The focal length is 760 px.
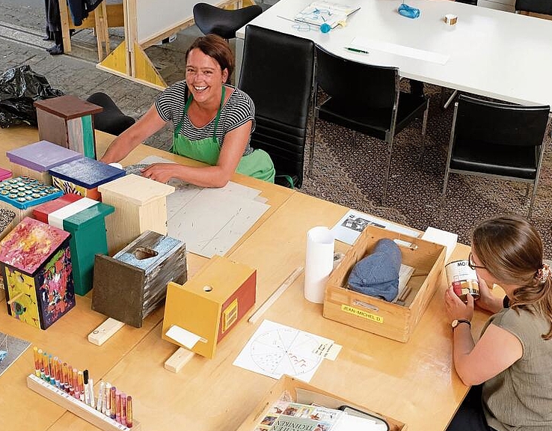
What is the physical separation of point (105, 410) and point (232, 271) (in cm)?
53

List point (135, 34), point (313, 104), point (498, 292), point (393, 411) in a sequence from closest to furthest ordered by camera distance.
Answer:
point (393, 411) → point (498, 292) → point (313, 104) → point (135, 34)

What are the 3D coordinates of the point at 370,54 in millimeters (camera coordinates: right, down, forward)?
(504, -858, 4017)

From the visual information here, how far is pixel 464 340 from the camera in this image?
2100 millimetres

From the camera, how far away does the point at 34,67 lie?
17.8ft

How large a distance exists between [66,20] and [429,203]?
306 centimetres

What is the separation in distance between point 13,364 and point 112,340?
0.27 m

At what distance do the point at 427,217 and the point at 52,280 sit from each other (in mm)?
2368

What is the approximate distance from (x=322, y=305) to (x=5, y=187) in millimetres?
1009

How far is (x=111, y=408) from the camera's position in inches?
72.0

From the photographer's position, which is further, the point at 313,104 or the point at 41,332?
the point at 313,104

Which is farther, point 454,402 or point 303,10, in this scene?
point 303,10

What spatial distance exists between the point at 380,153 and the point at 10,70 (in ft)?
7.20

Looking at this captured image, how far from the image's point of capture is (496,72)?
387 cm

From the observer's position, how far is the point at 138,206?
7.12 feet

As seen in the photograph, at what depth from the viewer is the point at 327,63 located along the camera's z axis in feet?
12.6

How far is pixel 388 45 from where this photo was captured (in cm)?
411

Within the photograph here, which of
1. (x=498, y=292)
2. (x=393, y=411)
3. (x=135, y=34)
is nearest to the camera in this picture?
(x=393, y=411)

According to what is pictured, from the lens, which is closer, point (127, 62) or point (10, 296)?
point (10, 296)

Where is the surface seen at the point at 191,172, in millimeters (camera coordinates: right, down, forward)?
(-310, -157, 2762)

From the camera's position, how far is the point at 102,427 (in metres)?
1.84

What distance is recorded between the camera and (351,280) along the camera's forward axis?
7.23ft

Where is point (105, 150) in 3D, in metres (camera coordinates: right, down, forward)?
(-0.68, -0.26, 3.01)
